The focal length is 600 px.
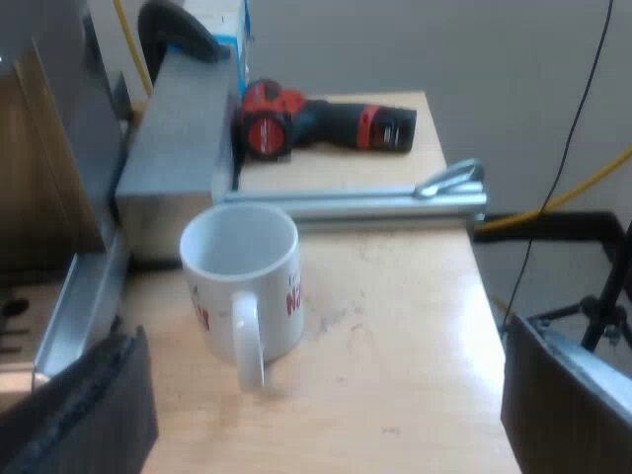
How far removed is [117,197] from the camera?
0.482m

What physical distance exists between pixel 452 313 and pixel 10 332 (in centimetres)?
32.2

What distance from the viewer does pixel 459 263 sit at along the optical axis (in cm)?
52.6

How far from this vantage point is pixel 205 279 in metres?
0.392

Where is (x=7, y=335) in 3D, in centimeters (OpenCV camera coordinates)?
(-21.2, 5.8, 40.6)

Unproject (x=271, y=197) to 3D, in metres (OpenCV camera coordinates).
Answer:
(-0.050, -0.047, 0.556)

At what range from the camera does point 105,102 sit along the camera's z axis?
48.8 centimetres

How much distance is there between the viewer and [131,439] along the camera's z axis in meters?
0.095

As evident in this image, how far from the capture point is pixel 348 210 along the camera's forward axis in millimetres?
546

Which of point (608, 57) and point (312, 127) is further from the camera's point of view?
point (608, 57)

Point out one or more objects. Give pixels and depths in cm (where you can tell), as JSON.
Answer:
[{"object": "white mug", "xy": [242, 276]}, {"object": "metal rail", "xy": [355, 202], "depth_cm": 54.7}]

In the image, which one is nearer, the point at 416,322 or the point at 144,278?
the point at 416,322

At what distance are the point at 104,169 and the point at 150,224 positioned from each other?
5.7 centimetres

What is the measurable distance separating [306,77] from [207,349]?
0.892m

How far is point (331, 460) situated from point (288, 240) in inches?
6.02

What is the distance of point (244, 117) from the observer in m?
0.624

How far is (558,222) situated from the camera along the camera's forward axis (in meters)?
1.552
